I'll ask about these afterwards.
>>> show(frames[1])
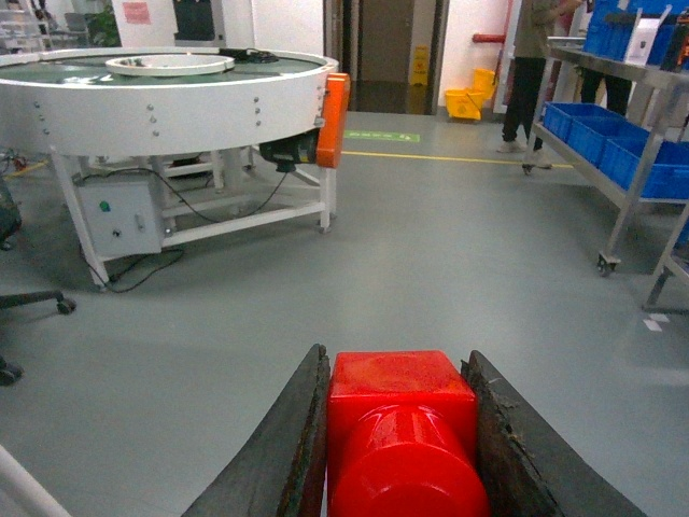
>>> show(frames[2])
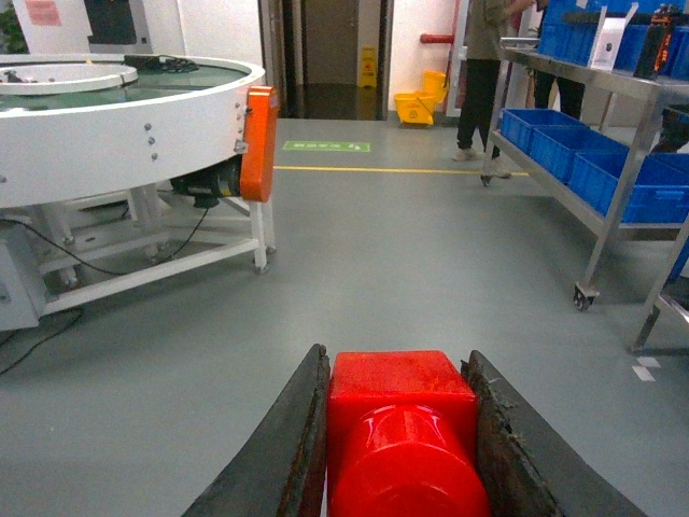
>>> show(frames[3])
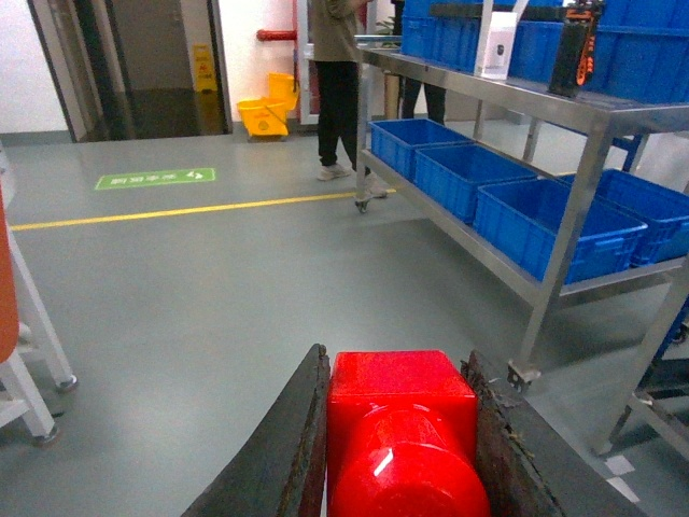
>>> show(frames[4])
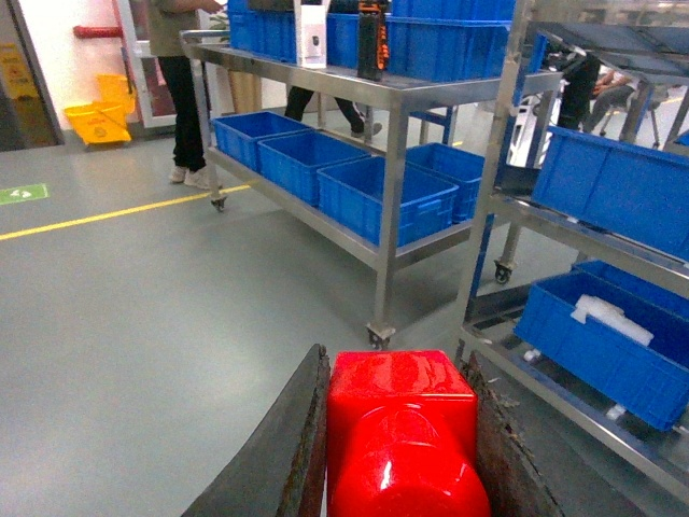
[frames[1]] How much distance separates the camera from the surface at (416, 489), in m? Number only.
0.07

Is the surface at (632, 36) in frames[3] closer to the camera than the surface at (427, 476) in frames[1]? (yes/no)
no

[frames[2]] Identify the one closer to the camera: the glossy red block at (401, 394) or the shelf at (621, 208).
glossy red block

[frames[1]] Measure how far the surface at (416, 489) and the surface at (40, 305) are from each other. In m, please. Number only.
2.17

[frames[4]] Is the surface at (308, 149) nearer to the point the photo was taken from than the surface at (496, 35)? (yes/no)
no

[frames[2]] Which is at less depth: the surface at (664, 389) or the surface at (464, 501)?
surface at (464, 501)

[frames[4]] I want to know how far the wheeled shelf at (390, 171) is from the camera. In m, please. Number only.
1.22

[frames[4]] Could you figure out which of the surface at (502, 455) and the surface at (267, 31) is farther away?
surface at (267, 31)

